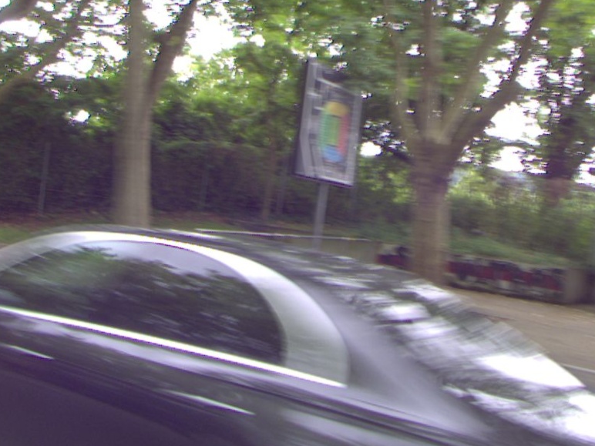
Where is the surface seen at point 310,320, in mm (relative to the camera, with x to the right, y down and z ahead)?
(48, 331, 2683)

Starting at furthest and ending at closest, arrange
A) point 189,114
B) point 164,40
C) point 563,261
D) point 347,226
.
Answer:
1. point 189,114
2. point 347,226
3. point 563,261
4. point 164,40

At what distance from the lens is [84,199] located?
24538mm

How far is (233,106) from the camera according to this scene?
1150 inches

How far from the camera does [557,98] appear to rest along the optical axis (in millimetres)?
26333

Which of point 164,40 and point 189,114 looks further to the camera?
point 189,114

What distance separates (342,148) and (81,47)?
1385 cm

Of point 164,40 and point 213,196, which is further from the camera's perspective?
point 213,196

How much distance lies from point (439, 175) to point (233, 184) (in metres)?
12.4

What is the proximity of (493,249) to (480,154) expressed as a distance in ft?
42.6

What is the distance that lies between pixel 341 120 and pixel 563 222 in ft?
23.3

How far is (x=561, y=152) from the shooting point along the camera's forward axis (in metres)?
26.6

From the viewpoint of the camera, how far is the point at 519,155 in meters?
28.5

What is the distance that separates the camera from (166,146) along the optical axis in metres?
24.4

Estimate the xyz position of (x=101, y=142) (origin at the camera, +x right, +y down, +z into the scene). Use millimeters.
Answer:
(-6974, -2737, 27194)

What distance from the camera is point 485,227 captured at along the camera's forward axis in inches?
875

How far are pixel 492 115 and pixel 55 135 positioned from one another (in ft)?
53.1

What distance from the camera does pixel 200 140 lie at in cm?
2885

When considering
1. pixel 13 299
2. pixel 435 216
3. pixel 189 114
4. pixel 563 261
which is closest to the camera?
pixel 13 299

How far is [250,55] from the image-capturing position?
22850mm

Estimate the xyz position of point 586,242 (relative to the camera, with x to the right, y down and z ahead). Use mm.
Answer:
(7786, 500, 20304)

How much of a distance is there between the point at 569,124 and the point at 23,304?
25.3 metres

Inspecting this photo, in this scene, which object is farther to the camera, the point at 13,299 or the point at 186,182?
the point at 186,182
